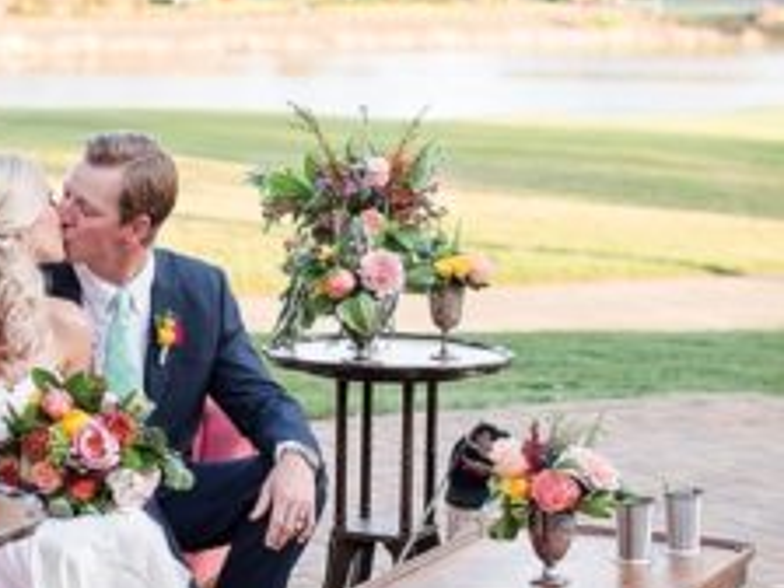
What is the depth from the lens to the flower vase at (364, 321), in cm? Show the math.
Opposite edges: (361, 289), (361, 354)
Actual size parallel to the image plane: about 17.2 cm
Apparent size = 354 - 289 = 65 px
Focal length: about 2440 px
Distance from the camera = focal length * actual size / apparent size = 2440 * 17.2 / 65 = 645.7 cm
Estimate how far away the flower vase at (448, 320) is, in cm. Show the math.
Opposite edges: (454, 281), (441, 358)
Actual size parallel to the image plane: about 20.9 cm
Apparent size = sqrt((454 - 441)^2 + (358 - 281)^2) = 78 px
Distance from the camera = focal length * actual size / apparent size = 2440 * 20.9 / 78 = 653.8 cm
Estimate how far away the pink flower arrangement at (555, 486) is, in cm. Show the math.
Opposite edges: (491, 480), (620, 480)
Actual size parallel to the image plane: about 25.4 cm
Apparent size = 620 - 491 = 129 px
Distance from the camera = focal length * actual size / apparent size = 2440 * 25.4 / 129 = 480.4 cm
